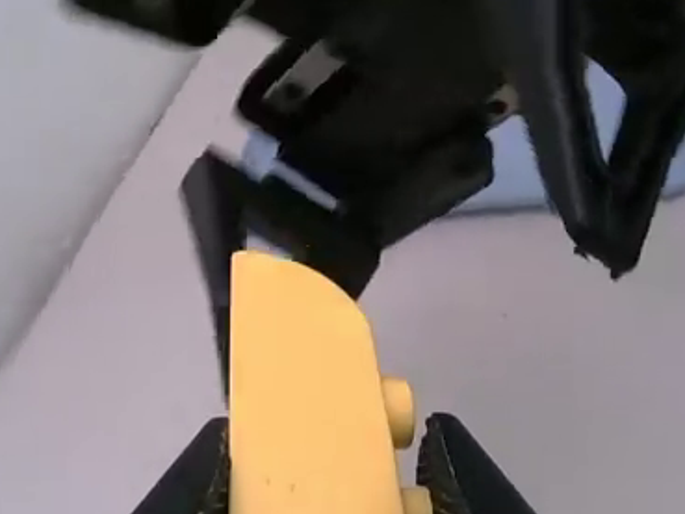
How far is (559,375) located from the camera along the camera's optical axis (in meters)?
0.426

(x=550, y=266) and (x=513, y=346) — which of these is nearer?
(x=513, y=346)

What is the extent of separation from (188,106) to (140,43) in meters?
0.089

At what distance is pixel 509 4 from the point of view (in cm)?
13.4

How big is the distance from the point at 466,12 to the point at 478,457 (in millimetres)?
123

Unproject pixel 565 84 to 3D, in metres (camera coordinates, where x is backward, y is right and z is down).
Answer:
(-0.122, 0.038, -0.029)

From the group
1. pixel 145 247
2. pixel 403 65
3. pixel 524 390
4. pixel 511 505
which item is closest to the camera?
pixel 511 505

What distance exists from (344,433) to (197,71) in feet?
2.787

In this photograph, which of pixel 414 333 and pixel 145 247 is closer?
pixel 414 333

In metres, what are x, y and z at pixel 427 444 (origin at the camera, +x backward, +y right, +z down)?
(-0.089, 0.010, 0.022)

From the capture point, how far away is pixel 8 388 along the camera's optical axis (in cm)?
53.8

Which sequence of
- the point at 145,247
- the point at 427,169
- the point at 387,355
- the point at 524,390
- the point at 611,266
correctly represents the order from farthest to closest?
the point at 145,247, the point at 387,355, the point at 524,390, the point at 427,169, the point at 611,266

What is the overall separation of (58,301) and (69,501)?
0.204 m

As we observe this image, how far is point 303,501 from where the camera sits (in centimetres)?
8.0

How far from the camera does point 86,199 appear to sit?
69.6cm

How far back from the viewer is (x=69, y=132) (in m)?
0.674

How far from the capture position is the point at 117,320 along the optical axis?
0.565 metres

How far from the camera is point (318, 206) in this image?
8.87 inches

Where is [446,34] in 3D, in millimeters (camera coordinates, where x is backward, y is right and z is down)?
(-178, 26, -56)

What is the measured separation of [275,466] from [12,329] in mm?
584

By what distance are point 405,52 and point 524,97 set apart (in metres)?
0.060

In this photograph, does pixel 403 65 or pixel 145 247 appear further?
pixel 145 247

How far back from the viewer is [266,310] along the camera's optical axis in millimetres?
102
